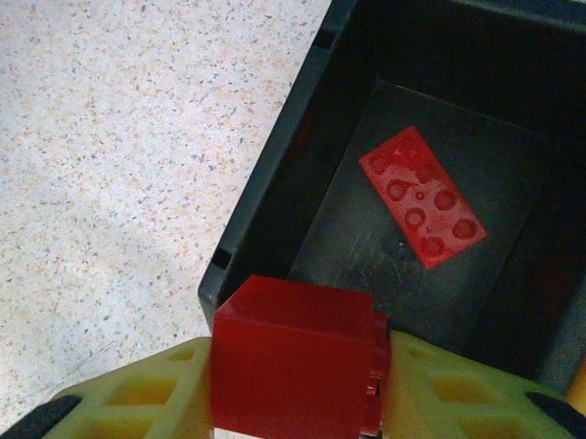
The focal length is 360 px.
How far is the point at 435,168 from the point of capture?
17.1cm

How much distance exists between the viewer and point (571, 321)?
0.106m

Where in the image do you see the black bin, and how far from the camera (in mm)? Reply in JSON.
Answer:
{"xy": [275, 210], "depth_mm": 147}

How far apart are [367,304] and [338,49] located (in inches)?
3.75

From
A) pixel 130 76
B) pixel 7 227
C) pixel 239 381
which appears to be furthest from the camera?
pixel 7 227

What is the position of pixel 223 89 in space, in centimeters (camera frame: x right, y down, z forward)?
(-4.5, -8.6, 22.9)

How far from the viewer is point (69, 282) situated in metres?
0.251

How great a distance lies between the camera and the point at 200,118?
23.2 cm

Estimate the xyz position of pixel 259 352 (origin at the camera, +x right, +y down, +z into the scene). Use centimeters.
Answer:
(-0.8, 2.9, 8.1)

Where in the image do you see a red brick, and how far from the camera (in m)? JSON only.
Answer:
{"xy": [293, 352], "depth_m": 0.081}

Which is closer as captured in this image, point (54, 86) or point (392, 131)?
point (392, 131)

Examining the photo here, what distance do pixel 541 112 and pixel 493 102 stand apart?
0.81 inches

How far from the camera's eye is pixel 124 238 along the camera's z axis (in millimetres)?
241

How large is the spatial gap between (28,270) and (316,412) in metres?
0.270

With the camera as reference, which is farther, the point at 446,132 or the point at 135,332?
the point at 135,332

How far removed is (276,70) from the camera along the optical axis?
0.723 feet

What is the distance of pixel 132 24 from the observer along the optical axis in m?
0.252

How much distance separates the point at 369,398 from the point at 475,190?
138 millimetres

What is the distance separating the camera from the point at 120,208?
24.4cm
